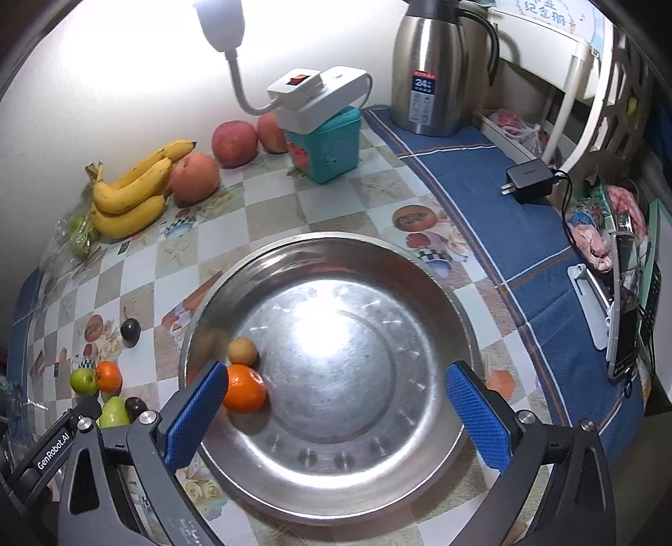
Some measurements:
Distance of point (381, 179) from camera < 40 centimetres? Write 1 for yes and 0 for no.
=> 1
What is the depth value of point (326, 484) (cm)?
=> The camera is 15.7 centimetres from point (326, 484).
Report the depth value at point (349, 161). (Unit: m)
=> 0.301 metres.
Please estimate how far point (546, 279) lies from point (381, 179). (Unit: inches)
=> About 9.3 inches, straight-line.
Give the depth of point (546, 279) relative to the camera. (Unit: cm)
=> Close to 22.3 centimetres.
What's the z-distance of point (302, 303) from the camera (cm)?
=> Depth: 23.3 centimetres.
